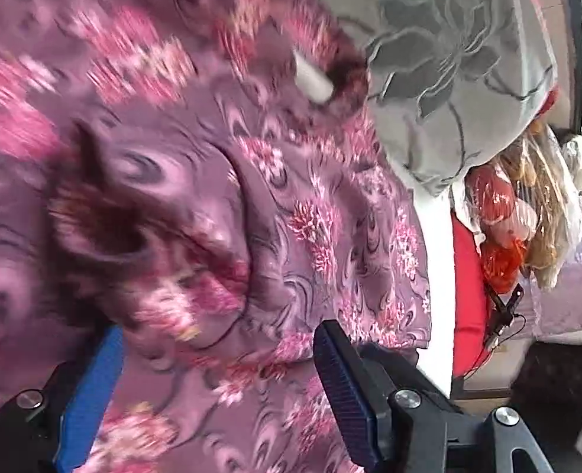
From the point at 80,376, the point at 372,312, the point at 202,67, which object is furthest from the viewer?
the point at 372,312

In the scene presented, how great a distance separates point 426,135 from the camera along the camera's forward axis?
405mm

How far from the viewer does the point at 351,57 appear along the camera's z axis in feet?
0.857

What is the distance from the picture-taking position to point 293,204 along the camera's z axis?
0.191 meters

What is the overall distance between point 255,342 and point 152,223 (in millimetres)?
69

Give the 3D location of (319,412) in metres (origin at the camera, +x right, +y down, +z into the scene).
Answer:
(0.023, 0.118, 0.227)

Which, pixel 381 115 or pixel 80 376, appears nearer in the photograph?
pixel 80 376

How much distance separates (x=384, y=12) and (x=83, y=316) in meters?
0.289

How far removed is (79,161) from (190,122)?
0.221 ft

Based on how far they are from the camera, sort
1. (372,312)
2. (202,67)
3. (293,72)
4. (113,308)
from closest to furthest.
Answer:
(113,308) < (202,67) < (293,72) < (372,312)

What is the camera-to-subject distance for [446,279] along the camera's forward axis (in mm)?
556

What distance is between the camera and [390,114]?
35.0 cm

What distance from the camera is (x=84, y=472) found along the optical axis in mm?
99

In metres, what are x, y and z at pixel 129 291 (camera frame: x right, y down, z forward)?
(-0.053, 0.019, 0.112)

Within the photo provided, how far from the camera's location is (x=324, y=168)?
0.259m

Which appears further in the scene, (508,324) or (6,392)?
(508,324)

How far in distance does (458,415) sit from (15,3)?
215mm

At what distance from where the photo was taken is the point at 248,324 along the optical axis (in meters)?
0.146

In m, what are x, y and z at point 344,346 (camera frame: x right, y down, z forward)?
(0.017, 0.034, 0.108)

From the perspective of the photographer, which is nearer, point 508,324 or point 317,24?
point 317,24

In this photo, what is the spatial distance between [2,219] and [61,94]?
0.193ft

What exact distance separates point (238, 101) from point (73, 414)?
179mm

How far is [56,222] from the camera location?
10.6 cm
